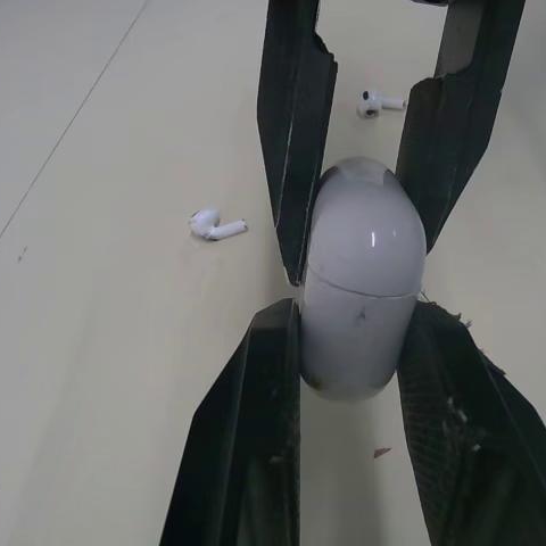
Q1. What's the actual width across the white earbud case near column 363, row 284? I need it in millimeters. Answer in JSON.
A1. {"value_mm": 20}

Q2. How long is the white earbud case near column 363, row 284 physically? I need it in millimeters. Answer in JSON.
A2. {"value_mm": 49}

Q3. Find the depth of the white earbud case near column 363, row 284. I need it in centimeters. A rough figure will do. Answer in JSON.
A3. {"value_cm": 7}

